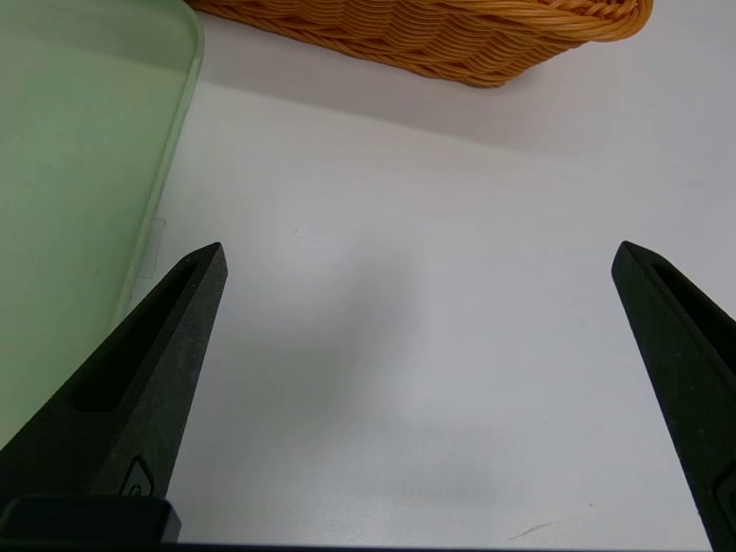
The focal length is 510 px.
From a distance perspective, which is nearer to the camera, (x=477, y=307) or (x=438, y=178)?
(x=477, y=307)

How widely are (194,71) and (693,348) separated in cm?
26.7

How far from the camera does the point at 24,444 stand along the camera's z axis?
65 millimetres

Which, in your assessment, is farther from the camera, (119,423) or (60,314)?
(60,314)

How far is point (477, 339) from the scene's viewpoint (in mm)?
256

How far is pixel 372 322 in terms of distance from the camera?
0.248 metres

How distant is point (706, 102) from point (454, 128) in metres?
0.199

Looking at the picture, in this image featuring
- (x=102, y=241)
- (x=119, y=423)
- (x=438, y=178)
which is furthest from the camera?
(x=438, y=178)

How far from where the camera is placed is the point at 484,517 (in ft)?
0.746

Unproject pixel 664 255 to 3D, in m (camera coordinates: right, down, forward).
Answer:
(0.178, -0.013, 0.298)

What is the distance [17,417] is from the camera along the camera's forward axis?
204mm

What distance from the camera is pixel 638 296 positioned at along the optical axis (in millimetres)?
104

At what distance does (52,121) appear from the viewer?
0.816 ft

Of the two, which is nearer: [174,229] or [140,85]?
[174,229]

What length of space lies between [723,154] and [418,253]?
0.237 metres

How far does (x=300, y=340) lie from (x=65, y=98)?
0.170 meters

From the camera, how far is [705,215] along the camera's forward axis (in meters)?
0.315

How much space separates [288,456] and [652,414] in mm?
189

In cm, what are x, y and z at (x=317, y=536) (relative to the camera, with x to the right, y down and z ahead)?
(-2.1, 11.1, 21.2)

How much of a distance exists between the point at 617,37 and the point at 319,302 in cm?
18.6

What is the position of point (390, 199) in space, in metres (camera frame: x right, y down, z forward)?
(0.012, -0.041, 0.274)

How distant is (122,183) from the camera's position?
0.806 feet

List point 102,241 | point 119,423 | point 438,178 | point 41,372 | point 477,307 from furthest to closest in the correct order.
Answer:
point 438,178 > point 477,307 > point 102,241 > point 41,372 > point 119,423
